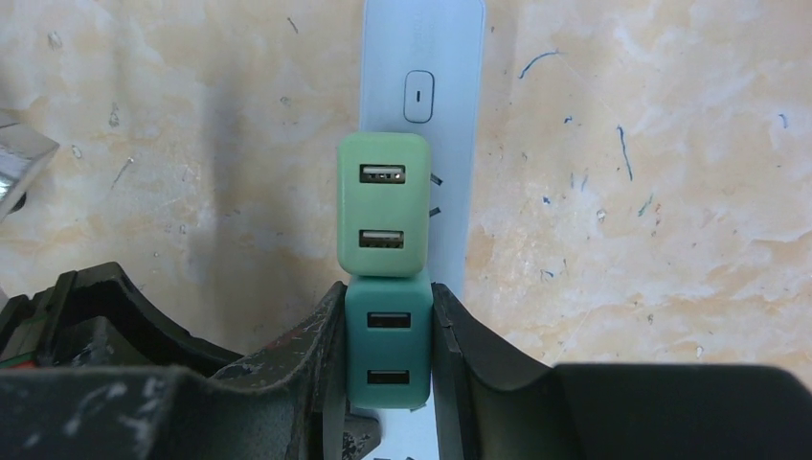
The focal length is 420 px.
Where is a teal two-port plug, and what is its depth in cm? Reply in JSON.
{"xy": [387, 302], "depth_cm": 12.0}
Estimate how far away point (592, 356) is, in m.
0.199
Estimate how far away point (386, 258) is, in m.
0.121
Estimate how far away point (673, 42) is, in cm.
16.9
